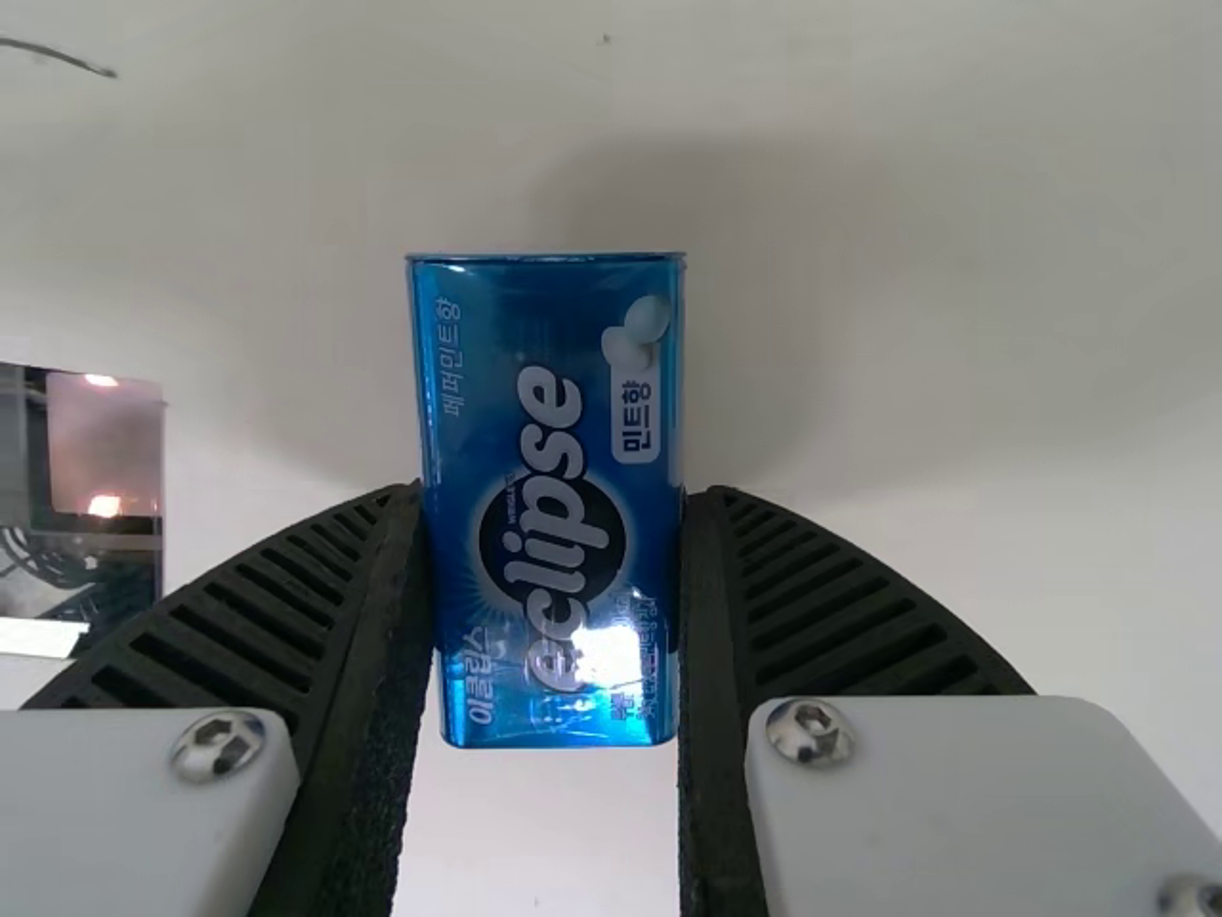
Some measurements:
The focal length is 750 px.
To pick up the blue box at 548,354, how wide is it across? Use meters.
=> Around 0.036 meters.
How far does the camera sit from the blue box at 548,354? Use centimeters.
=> Around 10.0 centimeters.
